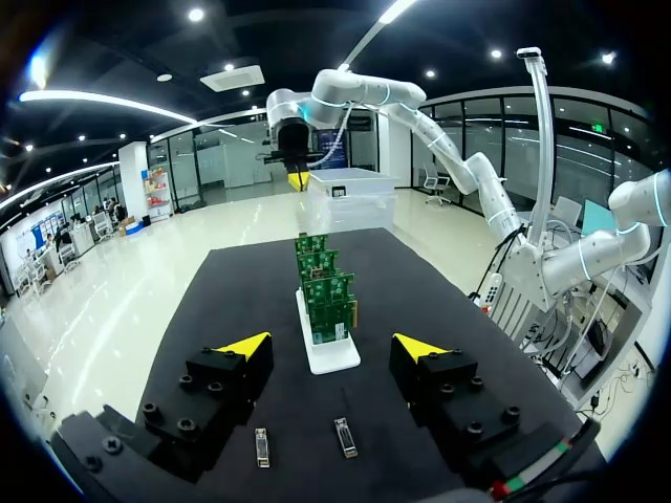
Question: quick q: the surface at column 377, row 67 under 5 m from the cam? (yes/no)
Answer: yes

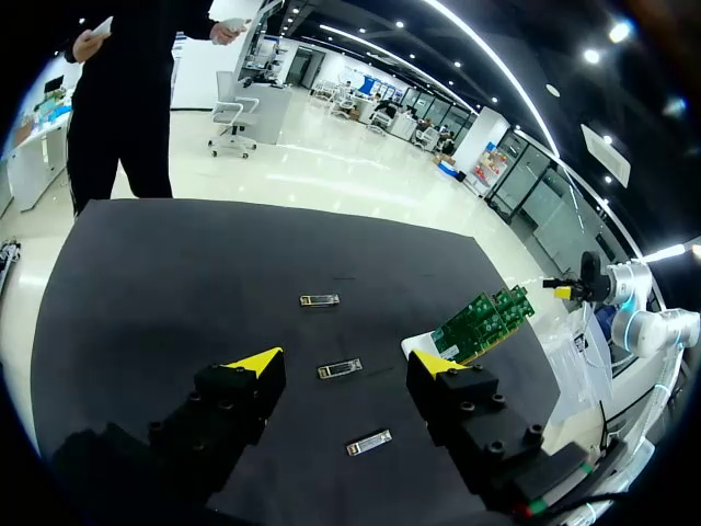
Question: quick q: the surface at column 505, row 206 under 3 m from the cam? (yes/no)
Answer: no

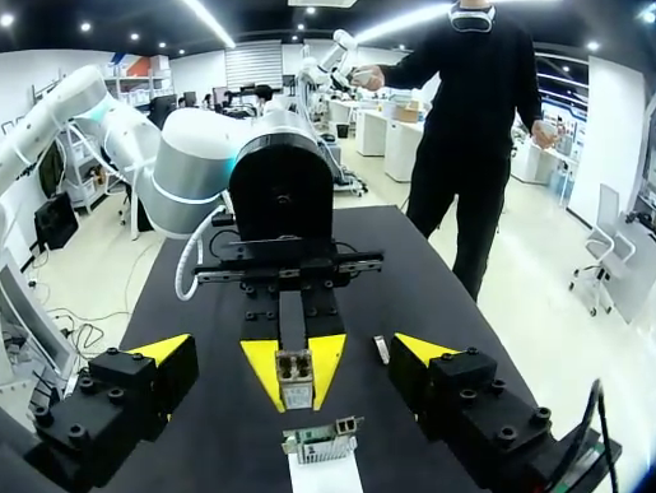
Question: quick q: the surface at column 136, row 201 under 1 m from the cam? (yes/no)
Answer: no

